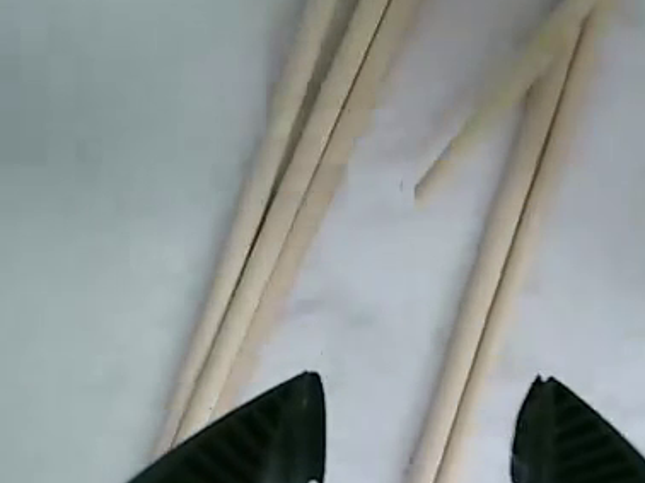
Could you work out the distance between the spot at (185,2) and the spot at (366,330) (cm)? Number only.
8.5

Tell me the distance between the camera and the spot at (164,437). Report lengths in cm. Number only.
19.3

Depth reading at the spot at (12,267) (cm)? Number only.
18.0

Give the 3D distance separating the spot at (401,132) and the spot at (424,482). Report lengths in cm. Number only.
9.2

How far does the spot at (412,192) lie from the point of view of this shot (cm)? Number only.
18.1

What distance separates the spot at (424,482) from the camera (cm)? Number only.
20.0

